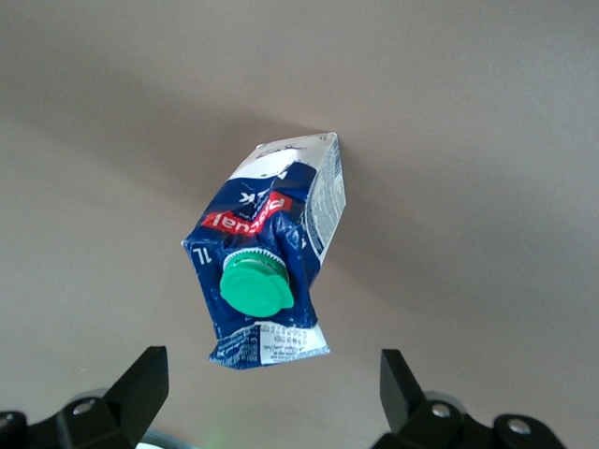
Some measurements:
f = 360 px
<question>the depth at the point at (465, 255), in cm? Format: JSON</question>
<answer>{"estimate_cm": 35.3}</answer>
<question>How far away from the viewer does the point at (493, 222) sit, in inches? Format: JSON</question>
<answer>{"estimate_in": 13.2}</answer>
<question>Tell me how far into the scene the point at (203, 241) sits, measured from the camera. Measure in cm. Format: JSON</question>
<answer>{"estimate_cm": 17.0}</answer>
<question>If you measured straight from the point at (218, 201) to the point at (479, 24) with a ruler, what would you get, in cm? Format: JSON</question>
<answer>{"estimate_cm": 23.3}</answer>
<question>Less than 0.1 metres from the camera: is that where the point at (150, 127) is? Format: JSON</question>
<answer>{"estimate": false}</answer>
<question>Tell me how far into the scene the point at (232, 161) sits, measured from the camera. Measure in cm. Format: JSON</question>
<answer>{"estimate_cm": 34.1}</answer>
